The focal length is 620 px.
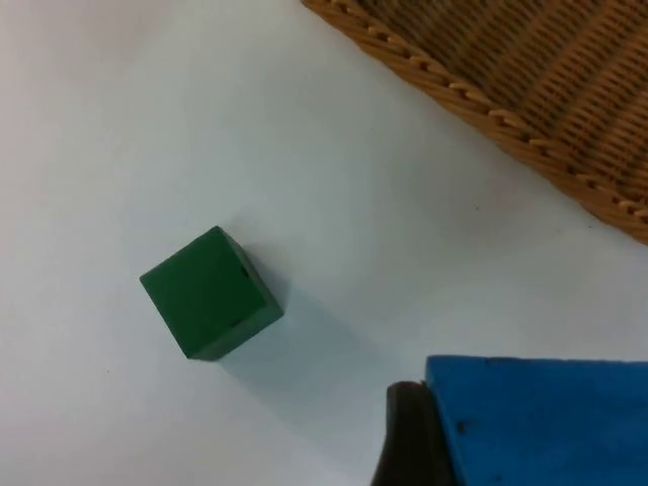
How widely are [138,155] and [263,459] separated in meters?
0.196

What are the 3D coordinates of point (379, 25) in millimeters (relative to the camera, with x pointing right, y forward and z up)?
(28, 310, 117)

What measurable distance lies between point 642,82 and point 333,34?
0.583ft

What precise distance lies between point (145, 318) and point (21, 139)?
143mm

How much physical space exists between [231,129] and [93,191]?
0.092 meters

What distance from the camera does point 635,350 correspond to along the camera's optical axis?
32.5 cm

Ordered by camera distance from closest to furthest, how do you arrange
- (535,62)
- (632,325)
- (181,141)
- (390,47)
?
(390,47)
(632,325)
(535,62)
(181,141)

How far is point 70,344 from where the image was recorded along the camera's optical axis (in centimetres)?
36.2

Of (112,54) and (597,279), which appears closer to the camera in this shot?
(597,279)

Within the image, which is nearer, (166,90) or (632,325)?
(632,325)

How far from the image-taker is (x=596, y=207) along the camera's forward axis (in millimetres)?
281

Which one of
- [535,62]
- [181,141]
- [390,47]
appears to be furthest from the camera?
[181,141]

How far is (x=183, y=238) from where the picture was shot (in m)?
0.367

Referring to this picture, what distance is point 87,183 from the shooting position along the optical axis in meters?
0.380

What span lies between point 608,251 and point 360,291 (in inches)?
5.30

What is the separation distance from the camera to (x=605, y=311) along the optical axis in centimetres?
33.0

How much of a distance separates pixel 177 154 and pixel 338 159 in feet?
0.324

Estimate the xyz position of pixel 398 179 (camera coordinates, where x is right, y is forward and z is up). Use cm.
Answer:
(4.4, 35.8, 4.7)

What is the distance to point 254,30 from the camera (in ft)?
1.270

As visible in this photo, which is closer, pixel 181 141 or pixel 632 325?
pixel 632 325

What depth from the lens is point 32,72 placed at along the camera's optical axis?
0.400 meters

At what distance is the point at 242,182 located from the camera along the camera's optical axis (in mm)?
369

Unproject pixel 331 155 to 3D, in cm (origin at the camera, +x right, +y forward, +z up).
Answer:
(0.5, 36.6, 6.3)
